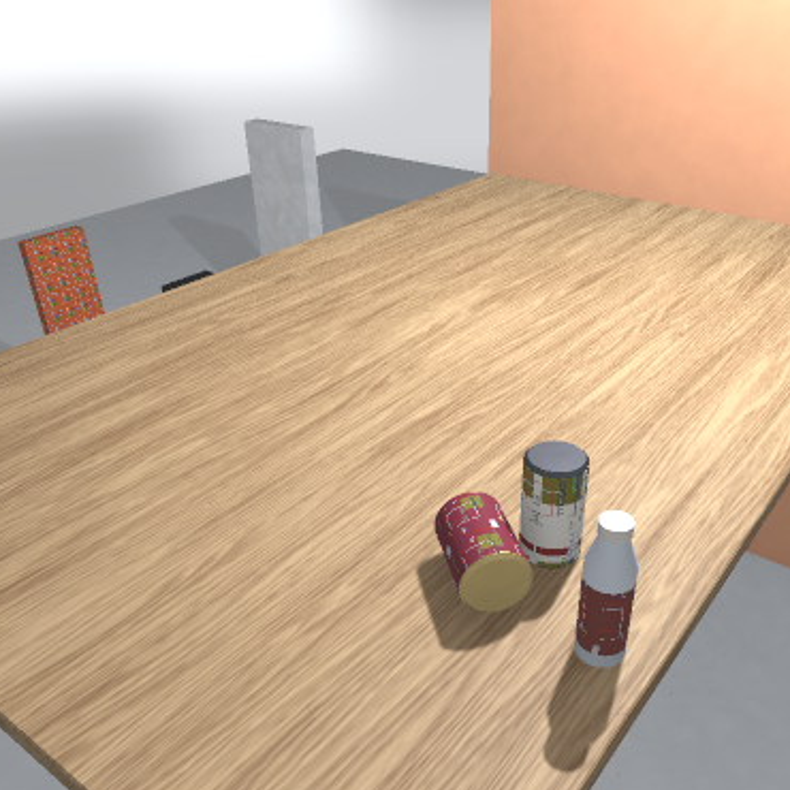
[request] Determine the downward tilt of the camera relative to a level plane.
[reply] 29°
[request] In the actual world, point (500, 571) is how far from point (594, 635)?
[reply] 10.5 cm
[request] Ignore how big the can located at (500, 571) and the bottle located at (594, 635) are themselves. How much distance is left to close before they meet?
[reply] 5.8 cm
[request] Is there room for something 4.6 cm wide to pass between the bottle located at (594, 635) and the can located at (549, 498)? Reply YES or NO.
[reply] YES
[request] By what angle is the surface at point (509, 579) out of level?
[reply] 90°
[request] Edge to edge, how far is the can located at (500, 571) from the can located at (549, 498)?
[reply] 1.3 cm
